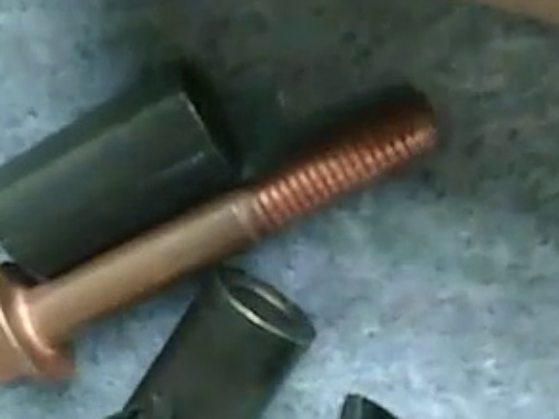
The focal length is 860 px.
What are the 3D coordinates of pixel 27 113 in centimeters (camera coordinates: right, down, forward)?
(-3.9, -1.5, 13.2)

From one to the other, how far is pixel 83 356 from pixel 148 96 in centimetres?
4.6

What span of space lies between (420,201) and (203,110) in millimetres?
34

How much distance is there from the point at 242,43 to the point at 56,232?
0.04m

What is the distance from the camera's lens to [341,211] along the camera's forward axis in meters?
0.13

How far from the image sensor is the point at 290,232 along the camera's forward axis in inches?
5.09

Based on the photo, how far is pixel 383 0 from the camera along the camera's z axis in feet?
0.41

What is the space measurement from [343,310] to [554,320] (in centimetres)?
3.0

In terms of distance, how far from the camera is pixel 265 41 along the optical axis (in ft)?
0.41

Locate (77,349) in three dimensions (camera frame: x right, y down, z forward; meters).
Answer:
(-0.032, 0.022, 0.136)

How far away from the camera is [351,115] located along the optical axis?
0.12 m

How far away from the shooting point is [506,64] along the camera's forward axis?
0.402 feet

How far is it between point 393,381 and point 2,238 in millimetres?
61

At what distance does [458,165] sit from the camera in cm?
12.5

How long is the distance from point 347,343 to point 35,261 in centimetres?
4.8

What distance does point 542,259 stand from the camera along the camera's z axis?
0.12 metres

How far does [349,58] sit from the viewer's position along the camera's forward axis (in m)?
0.12

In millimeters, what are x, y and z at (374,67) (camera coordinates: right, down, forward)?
(13, -20, 125)
